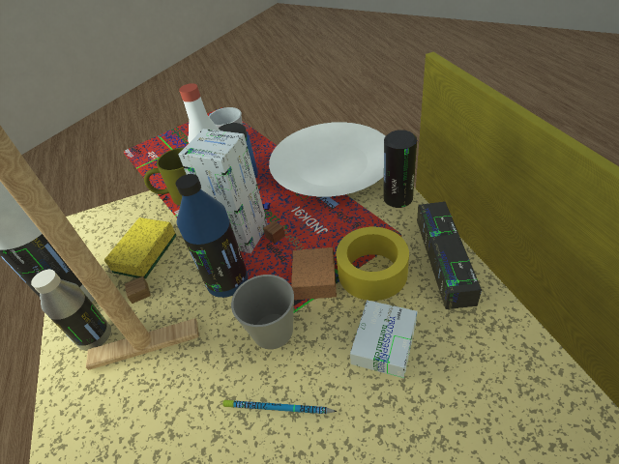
Query: Pick the nearer of the block at column 274, row 232 and the bottle at column 210, row 239.
Result: That's the bottle.
Query: Can you estimate how far the bottle at column 210, row 239 is from the spot at column 262, row 103?
Result: Estimated: 234.1cm.
Query: which one is more distant the box at column 313, row 274 or the spot at column 432, row 188
Result: The farther one is the spot at column 432, row 188.
Query: Does the gap between the lens and the spot at column 236, row 422 exceed 20cm? (Y/N)
Result: Y.
Query: Estimate the distance between the camera and the cup at column 264, row 308.
Result: 62.7cm or so.
Query: Tell me: the spot at column 358, row 256 or the spot at column 262, row 103, which is nearer the camera?
Result: Closer: the spot at column 358, row 256
Query: What's the distance between the box at column 313, row 274 and the block at column 274, row 232?
Result: Best guess: 12.5cm.
Query: What's the length of the vector from the spot at column 236, row 422 to the cup at column 264, row 308?
Result: About 15.9cm.
